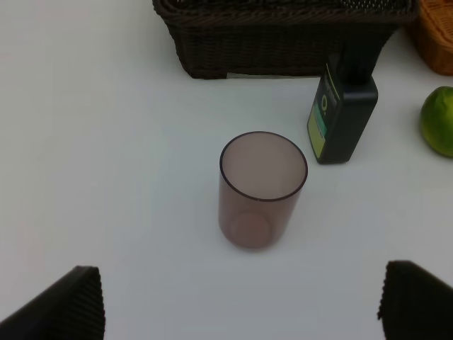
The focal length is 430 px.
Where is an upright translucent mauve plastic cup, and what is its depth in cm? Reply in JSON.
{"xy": [260, 202], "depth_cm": 32.1}
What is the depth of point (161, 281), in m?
0.378
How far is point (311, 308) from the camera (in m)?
0.372
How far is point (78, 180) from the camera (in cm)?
44.1
